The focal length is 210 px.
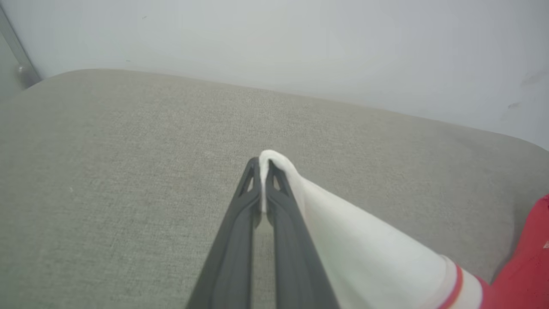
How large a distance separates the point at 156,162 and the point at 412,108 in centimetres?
68.4

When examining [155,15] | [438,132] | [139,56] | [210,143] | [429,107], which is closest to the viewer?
[210,143]

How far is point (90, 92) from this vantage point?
29.7cm

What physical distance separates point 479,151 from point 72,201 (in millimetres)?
568

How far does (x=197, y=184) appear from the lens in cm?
20.7

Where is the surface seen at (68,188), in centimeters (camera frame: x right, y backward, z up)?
(-18.5, -18.2, -3.8)

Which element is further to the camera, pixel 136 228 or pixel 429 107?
pixel 429 107

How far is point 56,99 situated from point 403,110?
77.1 centimetres

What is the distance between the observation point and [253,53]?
519mm

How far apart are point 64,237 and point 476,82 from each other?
34.42 inches

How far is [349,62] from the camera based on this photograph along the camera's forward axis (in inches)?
20.97

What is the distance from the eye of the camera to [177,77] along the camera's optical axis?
0.38 m

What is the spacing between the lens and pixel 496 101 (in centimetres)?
60.6

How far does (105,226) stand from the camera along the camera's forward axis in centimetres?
16.4

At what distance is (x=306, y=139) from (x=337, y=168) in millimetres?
61

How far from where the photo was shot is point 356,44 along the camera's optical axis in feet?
1.66

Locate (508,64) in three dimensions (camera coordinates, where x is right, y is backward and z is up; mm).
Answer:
(633, -533, 220)

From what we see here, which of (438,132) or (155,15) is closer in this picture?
(438,132)

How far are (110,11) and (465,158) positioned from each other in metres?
0.76

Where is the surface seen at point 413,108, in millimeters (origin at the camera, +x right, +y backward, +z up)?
(416, -621, 112)

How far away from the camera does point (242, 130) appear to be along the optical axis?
0.921ft

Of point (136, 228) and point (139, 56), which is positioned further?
point (139, 56)

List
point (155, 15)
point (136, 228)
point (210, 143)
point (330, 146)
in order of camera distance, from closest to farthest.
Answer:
point (136, 228) < point (210, 143) < point (330, 146) < point (155, 15)
